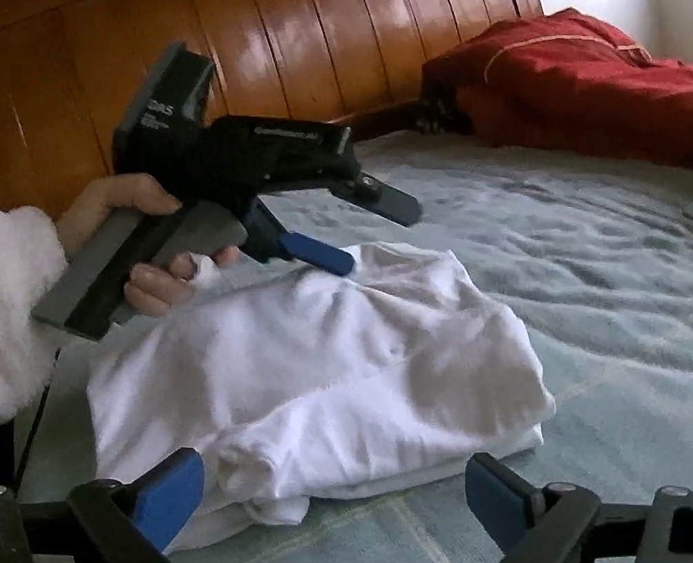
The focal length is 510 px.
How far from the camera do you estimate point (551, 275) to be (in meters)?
0.382

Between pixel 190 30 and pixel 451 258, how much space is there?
78.7 cm

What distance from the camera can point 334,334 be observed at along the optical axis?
0.984 feet

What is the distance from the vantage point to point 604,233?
0.438 meters

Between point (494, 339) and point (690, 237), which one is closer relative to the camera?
point (494, 339)

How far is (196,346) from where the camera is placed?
0.315m

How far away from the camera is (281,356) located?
0.287 meters

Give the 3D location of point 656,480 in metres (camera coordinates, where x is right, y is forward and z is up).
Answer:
(0.139, 0.187, -0.084)

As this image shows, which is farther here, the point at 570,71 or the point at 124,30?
the point at 124,30

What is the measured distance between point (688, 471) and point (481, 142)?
2.540 ft

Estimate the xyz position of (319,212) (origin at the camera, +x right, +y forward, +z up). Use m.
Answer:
(-0.033, 0.645, 0.087)

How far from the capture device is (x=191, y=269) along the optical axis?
0.276 meters

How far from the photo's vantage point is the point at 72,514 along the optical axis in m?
0.077

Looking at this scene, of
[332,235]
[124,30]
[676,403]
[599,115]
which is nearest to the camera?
[676,403]

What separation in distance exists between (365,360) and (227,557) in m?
0.122

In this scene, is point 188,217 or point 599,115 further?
point 599,115

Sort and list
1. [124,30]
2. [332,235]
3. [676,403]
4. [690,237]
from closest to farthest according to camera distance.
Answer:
[676,403]
[690,237]
[332,235]
[124,30]

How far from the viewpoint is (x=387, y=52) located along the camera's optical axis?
108.5 cm

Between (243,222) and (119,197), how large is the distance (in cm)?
7.6

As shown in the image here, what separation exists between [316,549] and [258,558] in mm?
26

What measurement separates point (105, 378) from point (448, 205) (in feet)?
1.342

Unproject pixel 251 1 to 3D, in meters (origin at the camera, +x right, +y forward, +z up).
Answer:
(-0.186, 0.923, 0.571)

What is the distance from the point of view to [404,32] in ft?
3.598
